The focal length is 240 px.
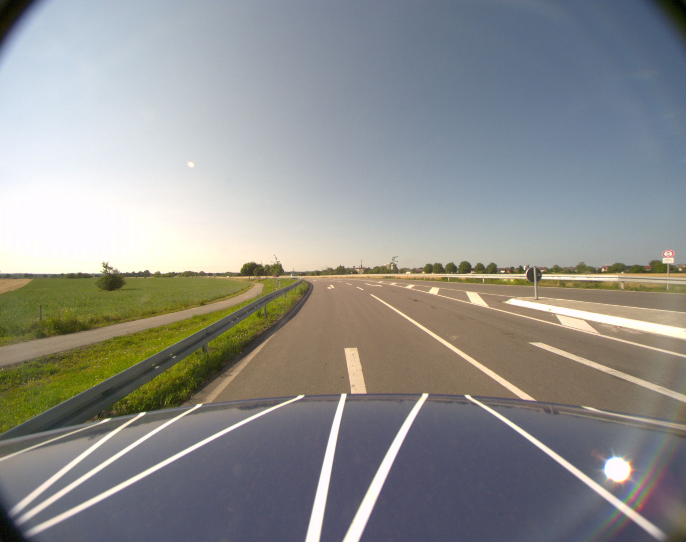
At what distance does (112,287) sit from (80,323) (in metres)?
57.3

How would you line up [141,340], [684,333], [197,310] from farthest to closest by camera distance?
1. [197,310]
2. [141,340]
3. [684,333]

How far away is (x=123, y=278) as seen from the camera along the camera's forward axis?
56.1 metres

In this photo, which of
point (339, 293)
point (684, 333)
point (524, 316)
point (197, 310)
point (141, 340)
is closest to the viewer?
point (684, 333)

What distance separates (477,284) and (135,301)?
106 feet

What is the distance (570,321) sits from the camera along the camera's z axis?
6787mm

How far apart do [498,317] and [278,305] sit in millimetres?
8668

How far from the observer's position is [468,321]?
23.6ft

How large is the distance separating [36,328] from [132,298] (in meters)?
23.5

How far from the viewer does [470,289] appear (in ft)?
51.6

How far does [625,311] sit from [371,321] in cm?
735

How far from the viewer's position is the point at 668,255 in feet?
62.5

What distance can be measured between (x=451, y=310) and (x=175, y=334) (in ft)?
38.3

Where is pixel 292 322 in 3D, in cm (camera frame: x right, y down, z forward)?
(-172, 162, 798)

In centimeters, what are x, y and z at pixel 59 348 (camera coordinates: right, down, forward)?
(-963, 252, 815)

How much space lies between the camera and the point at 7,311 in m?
18.4

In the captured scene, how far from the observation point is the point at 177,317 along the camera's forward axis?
50.9 feet

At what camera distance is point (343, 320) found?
8.05 m

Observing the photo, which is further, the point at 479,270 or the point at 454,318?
the point at 479,270

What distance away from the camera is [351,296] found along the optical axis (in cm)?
1468

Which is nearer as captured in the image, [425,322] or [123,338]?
[425,322]

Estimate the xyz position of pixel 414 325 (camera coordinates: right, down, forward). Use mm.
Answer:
(2015, 1500, 6940)

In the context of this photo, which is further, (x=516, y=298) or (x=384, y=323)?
(x=516, y=298)
